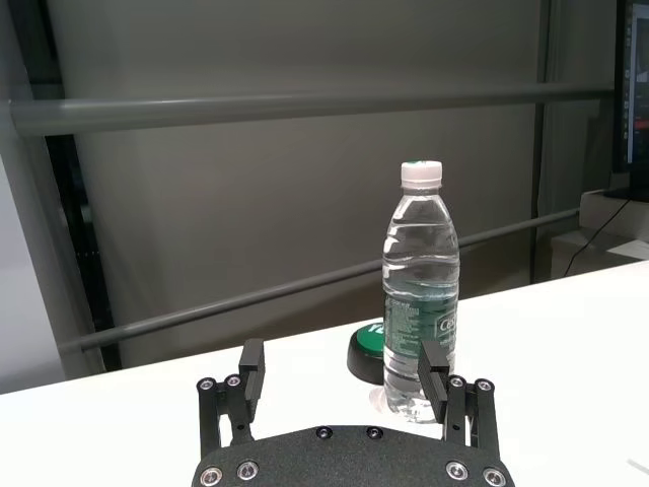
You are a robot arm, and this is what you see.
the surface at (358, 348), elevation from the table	30 mm
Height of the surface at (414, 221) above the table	180 mm
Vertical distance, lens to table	251 mm
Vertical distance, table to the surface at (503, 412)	0 mm
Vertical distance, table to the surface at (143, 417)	0 mm
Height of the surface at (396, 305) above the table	111 mm
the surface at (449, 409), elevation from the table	158 mm
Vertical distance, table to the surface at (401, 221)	180 mm
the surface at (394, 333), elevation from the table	85 mm
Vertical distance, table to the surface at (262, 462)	173 mm
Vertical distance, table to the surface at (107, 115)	299 mm
